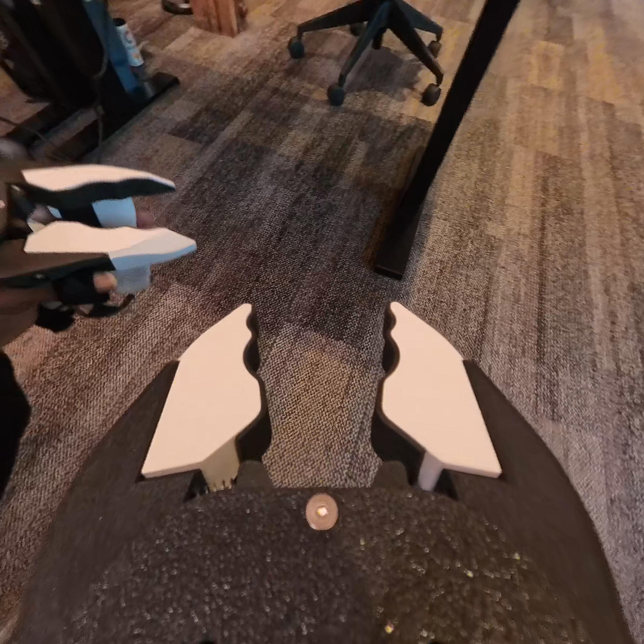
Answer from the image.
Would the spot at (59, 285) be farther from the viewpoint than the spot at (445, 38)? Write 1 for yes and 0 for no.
0
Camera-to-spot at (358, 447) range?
The camera is 55.7 cm from the spot at (358, 447).
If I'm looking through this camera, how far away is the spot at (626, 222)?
Its depth is about 88.2 cm.
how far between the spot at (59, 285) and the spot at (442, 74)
Approximately 141.7 cm.
